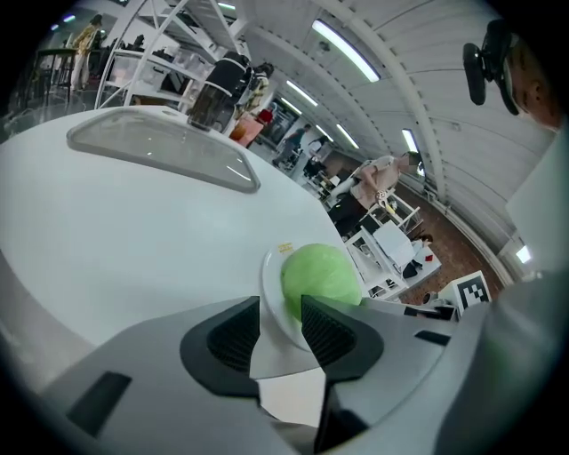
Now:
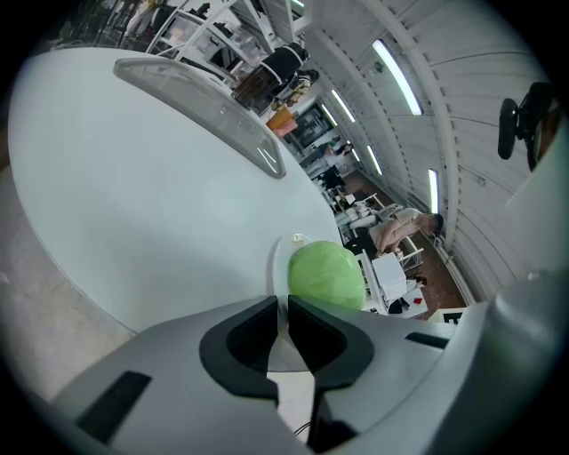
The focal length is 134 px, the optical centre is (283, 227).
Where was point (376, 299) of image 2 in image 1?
[387, 270]
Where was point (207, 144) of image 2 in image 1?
[175, 187]
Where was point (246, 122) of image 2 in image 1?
[210, 145]
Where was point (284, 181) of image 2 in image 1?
[260, 192]
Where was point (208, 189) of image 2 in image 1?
[189, 232]
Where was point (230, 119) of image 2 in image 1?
[193, 148]
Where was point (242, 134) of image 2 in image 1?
[206, 161]
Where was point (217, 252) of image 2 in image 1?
[213, 286]
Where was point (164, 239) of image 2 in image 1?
[166, 291]
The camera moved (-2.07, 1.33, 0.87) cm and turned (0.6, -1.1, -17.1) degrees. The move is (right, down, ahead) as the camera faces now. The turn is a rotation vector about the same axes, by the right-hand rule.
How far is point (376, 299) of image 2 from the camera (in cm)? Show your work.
Same point in image 1: (387, 270)
Lens distortion: too large to triangulate
Depth ~ 84.8 cm
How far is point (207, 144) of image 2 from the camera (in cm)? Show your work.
Same point in image 1: (175, 187)
Lens distortion: too large to triangulate
Depth ~ 13.4 cm
